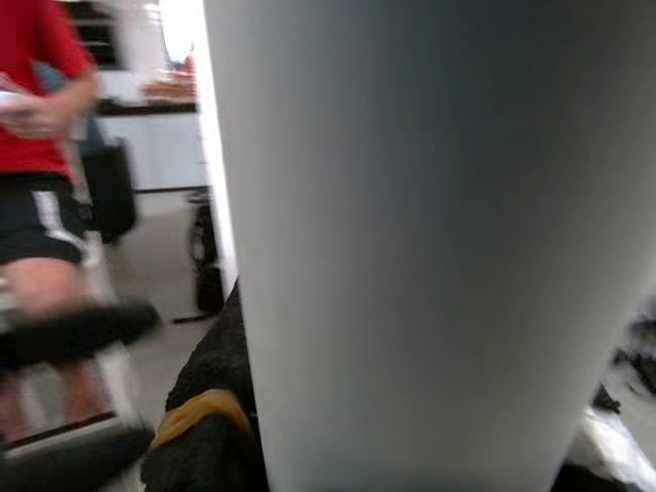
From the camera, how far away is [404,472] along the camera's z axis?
6.1 cm

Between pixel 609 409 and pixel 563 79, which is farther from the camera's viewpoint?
pixel 609 409

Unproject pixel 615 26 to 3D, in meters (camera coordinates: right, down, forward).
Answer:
(0.026, -0.019, 0.038)

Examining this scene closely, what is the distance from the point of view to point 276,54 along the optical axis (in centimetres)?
4.1

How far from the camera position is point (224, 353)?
0.07 m

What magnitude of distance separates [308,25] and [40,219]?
1.04 metres

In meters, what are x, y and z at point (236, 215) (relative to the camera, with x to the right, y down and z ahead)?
(-0.011, -0.003, 0.051)

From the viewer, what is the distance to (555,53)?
0.124 ft

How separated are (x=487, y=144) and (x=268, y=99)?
22mm

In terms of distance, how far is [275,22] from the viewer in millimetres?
40

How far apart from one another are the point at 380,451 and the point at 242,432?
0.072ft

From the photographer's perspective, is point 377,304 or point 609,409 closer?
point 377,304

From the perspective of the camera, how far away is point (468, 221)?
0.04 m

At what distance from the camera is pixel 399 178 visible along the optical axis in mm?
40

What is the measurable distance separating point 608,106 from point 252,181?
0.119 feet

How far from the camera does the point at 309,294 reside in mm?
46

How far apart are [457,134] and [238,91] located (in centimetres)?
2.4

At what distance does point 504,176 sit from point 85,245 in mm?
1040

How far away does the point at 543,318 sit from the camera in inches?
1.76

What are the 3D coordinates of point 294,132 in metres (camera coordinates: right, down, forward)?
(-0.004, -0.011, 0.042)
